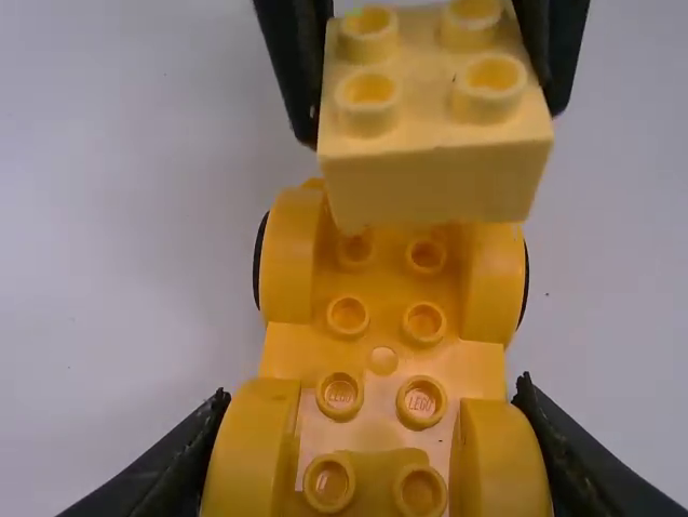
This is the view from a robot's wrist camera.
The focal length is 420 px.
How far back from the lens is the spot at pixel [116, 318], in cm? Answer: 11.7
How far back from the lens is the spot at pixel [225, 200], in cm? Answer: 13.5
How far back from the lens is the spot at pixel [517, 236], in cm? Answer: 8.9
